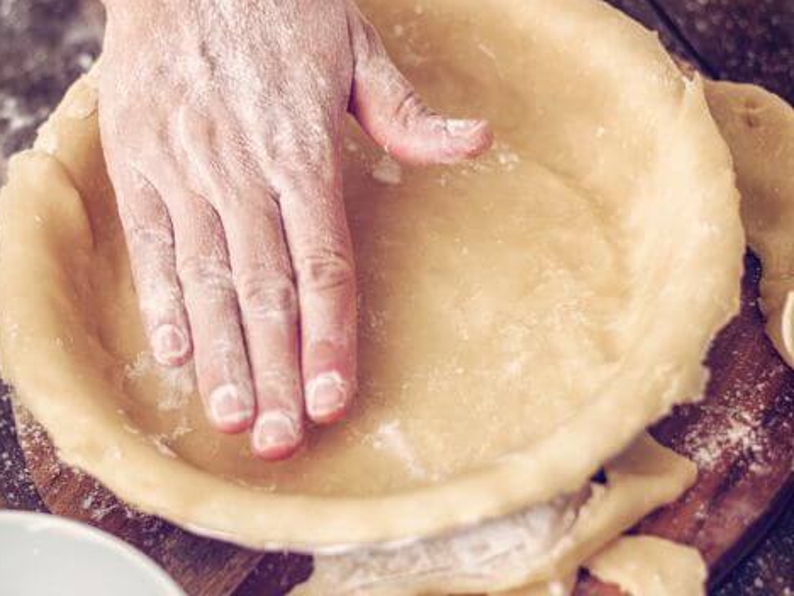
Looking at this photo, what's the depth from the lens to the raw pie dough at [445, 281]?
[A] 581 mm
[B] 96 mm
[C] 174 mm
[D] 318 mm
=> A
